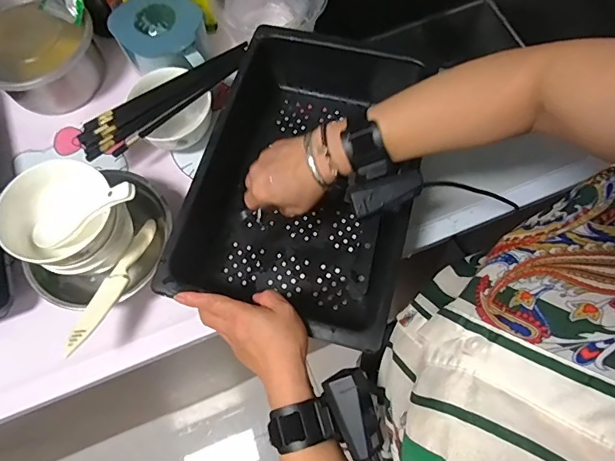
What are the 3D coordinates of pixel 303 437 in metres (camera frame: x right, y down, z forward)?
(-0.003, 0.172, 0.374)

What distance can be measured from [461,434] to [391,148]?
258mm

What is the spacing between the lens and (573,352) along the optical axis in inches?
8.29

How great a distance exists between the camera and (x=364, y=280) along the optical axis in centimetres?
52.7

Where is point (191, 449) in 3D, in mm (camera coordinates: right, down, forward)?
(-314, 591, 1213)

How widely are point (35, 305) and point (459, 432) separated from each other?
0.52m

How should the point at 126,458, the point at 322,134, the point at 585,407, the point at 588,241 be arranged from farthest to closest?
the point at 126,458
the point at 322,134
the point at 588,241
the point at 585,407

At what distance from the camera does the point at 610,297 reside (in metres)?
0.21

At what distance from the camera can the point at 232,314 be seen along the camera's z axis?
42.7 cm

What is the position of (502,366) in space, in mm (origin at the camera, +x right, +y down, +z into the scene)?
(97, 68, 223)

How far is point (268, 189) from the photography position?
0.45 meters

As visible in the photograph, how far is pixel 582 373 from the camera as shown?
205mm

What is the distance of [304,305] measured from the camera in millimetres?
535

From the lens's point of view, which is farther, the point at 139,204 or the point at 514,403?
the point at 139,204

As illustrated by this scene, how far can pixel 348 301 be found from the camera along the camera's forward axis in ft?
1.76

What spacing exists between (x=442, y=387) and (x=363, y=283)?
287 mm

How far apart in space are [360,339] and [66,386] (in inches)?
13.26

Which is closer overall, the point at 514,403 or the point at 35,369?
the point at 514,403

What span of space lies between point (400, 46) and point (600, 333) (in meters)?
0.82

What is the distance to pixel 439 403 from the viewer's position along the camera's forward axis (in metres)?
0.24

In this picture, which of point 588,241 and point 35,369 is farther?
point 35,369

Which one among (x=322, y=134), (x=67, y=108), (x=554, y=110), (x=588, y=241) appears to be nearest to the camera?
(x=588, y=241)

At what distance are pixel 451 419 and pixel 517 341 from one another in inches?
2.00
